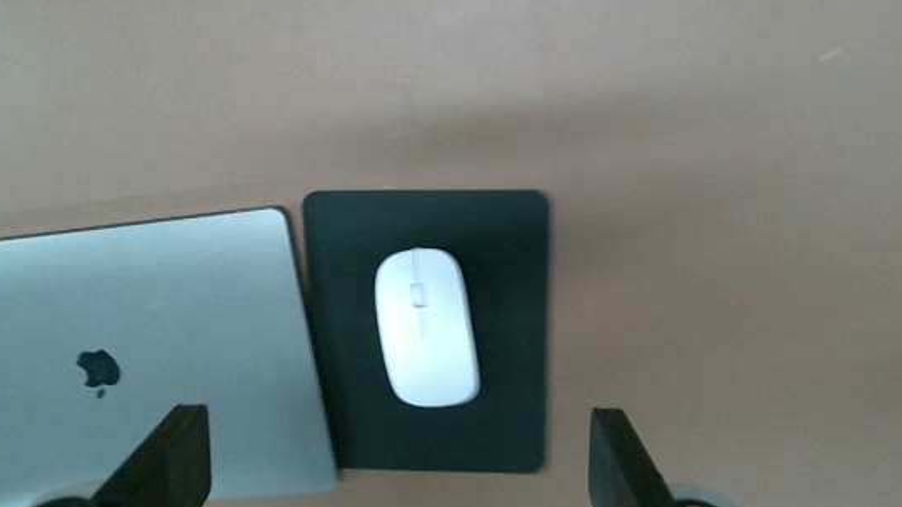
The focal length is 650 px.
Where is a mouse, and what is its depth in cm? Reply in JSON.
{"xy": [427, 326], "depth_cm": 41.4}
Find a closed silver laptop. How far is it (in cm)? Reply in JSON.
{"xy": [105, 364], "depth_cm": 44.6}
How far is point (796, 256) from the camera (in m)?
0.411
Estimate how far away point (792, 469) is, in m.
0.444
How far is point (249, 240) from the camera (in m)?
0.422
